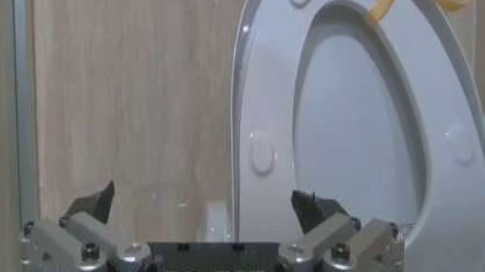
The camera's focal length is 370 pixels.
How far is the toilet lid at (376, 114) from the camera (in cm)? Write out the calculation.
True span ~ 36.9 cm
Opposite edges: (232, 114), (480, 114)
Span in pixels = 480 - 232 = 248 px
Depth = focal length * true span / span in pixels = 370 * 36.9 / 248 = 55.1 cm
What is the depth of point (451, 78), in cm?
56.3
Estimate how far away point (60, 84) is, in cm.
86.2
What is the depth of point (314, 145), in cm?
60.3
